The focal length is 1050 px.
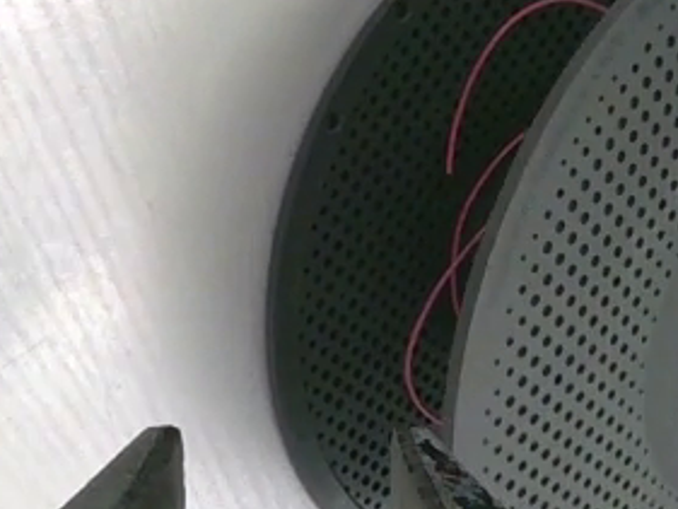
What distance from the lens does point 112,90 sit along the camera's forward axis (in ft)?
0.679

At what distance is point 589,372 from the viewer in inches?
8.34

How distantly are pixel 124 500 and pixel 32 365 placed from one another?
11.3 centimetres

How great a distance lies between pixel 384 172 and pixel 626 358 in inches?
2.74

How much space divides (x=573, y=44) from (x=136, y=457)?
0.188 meters

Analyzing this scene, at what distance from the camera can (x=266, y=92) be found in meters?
0.229

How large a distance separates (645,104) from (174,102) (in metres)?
0.092

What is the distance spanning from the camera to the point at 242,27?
221 millimetres

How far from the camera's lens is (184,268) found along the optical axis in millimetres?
228

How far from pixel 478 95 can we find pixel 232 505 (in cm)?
11.6

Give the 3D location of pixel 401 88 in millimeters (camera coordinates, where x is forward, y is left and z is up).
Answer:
(244, -14, 38)

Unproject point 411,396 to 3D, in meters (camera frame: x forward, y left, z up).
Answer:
(0.270, -0.018, -0.037)

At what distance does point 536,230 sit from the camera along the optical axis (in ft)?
0.630

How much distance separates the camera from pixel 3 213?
0.658ft

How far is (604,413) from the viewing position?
0.718 ft

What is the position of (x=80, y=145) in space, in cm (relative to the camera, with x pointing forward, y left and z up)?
(20.6, 5.1, 2.1)

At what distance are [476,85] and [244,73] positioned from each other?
6.2 cm

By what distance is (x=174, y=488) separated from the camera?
0.402 feet
